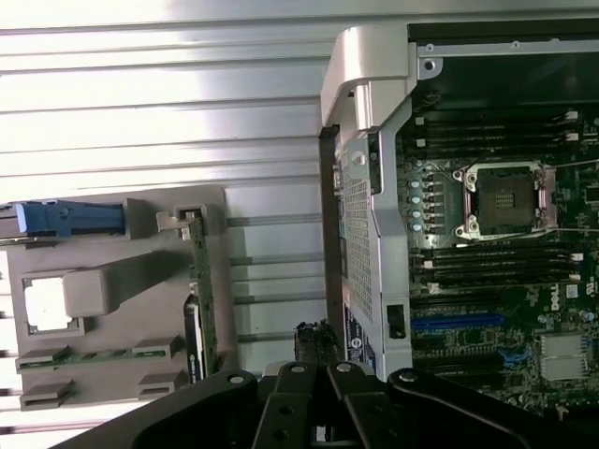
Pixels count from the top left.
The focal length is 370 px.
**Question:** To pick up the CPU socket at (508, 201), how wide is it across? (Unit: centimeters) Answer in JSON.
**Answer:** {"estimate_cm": 8.5}

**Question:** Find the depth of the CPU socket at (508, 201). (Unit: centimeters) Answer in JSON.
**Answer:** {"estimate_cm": 35.9}

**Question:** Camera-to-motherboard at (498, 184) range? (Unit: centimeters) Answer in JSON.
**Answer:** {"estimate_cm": 35.8}

